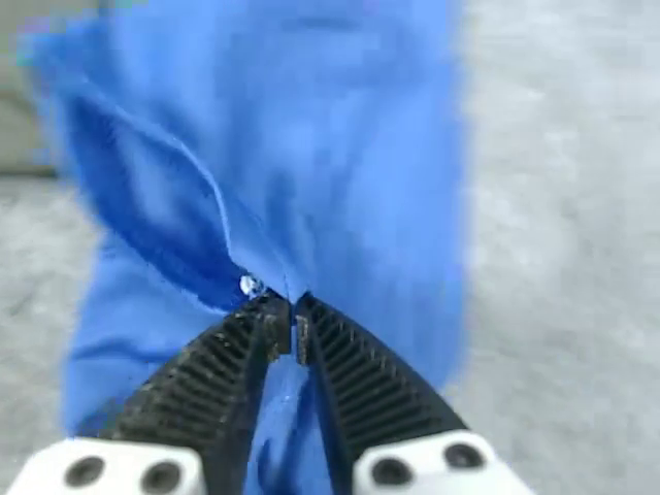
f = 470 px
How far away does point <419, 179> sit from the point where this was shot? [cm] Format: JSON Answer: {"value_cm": 17.7}
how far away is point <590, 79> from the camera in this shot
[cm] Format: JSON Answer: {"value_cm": 18.8}
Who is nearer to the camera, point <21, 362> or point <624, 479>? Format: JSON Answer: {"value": "point <21, 362>"}
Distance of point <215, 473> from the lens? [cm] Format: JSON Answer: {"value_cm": 7.8}
